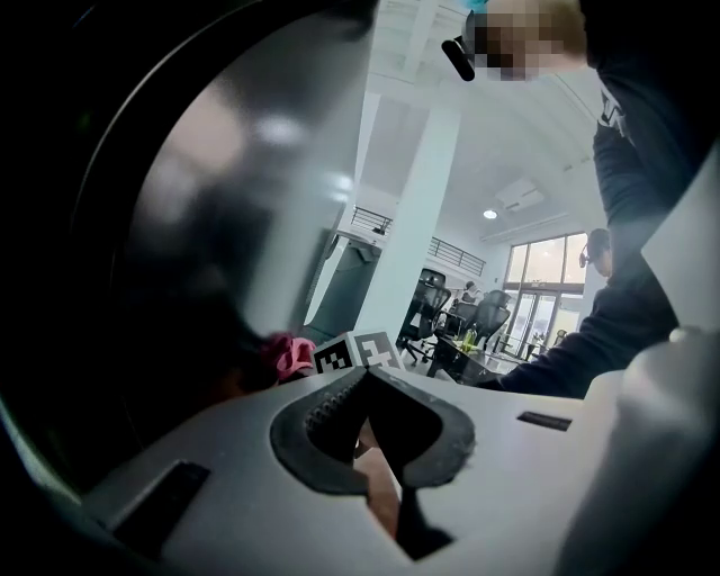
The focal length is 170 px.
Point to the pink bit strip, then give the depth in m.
The camera can't see the pink bit strip from here.
What distance is point (368, 234) from the camera at? Roughly is fine. Reply in plain English.
About 6.6m from the camera.
Give the pixel coordinates of the cloth.
(289, 353)
